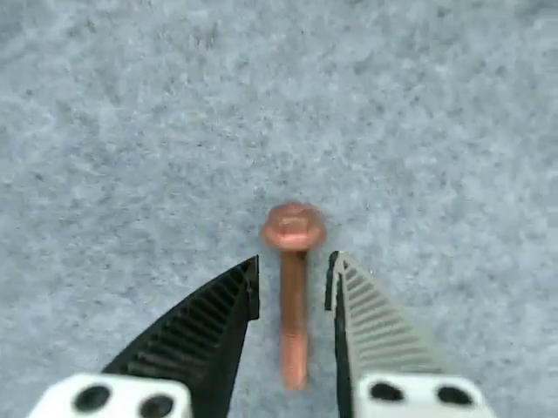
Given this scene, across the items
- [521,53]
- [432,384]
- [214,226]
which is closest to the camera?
[432,384]

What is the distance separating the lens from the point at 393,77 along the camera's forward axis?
0.373ft

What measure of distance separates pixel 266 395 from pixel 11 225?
0.379 ft

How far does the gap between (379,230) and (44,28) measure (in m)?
0.120

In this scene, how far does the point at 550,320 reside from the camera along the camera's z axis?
0.452 ft

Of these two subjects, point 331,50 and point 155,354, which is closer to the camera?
point 155,354

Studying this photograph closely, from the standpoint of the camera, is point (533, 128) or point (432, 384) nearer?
point (432, 384)

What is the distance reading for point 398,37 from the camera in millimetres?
110

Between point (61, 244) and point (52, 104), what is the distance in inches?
1.94

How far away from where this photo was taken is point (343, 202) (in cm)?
12.8

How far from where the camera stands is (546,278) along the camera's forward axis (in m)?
0.132

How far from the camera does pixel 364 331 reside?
0.091 meters

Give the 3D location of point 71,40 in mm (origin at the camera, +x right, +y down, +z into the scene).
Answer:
(-62, -50, 117)

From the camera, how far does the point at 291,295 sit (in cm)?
13.6

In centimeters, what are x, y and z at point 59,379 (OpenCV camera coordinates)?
(-9.2, 7.1, 16.5)

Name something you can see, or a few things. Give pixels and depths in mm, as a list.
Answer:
- copper bolt [292,300]: 137 mm

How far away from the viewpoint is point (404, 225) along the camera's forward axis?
0.129 meters

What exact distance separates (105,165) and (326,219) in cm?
7.5
